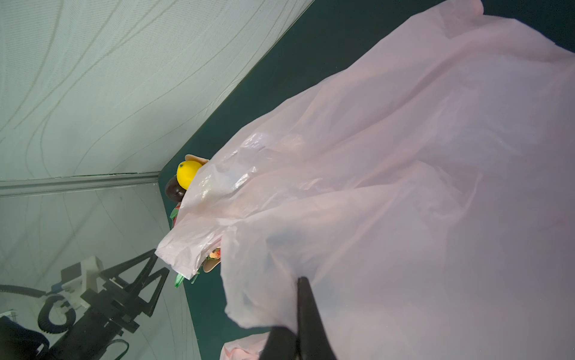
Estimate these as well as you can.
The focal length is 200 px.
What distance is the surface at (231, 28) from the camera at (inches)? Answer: Roughly 14.2 inches from the viewpoint.
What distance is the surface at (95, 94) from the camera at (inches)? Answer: Roughly 14.8 inches from the viewpoint.
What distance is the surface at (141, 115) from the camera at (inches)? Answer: Roughly 18.5 inches from the viewpoint.
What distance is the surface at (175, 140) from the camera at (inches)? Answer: Roughly 24.4 inches from the viewpoint.
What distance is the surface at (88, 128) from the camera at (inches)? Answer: Roughly 17.5 inches from the viewpoint.
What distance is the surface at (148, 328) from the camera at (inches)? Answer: Roughly 23.7 inches from the viewpoint.
